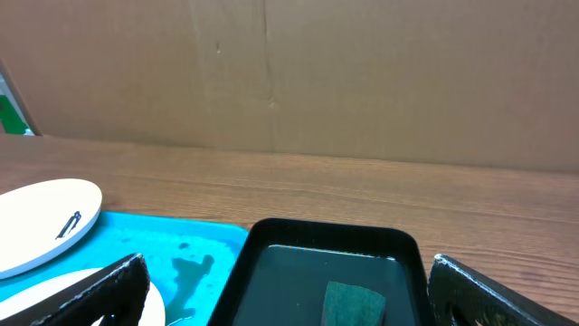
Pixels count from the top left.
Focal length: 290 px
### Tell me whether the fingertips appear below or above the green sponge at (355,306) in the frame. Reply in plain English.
In the frame, the fingertips are above the green sponge at (355,306).

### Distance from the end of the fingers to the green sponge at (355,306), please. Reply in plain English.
Looks like 20.2 centimeters.

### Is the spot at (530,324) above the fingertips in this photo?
No.

